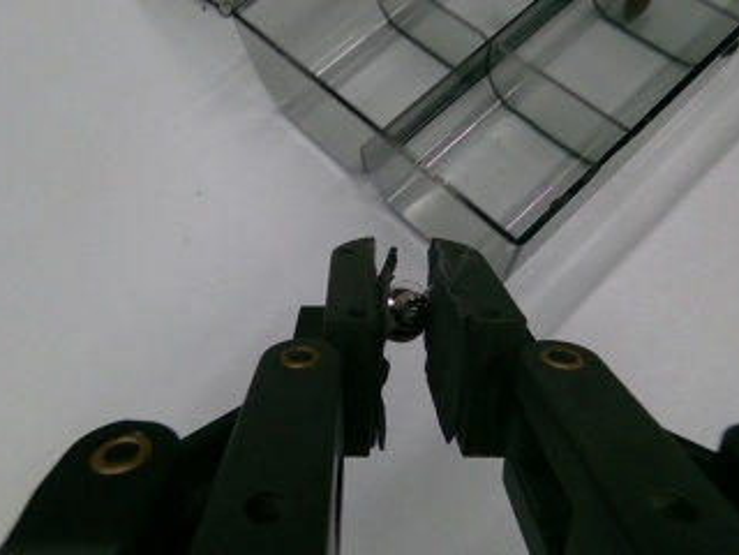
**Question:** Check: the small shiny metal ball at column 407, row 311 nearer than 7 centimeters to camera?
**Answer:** Nope

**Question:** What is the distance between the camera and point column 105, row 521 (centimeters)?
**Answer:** About 5.0 centimeters

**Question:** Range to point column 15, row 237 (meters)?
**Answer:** About 0.195 meters

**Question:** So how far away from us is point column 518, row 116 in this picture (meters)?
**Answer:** About 0.190 meters

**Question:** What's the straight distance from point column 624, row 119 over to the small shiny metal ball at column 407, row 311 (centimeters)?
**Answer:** About 13.9 centimeters

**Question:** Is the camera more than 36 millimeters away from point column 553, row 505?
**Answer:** Yep

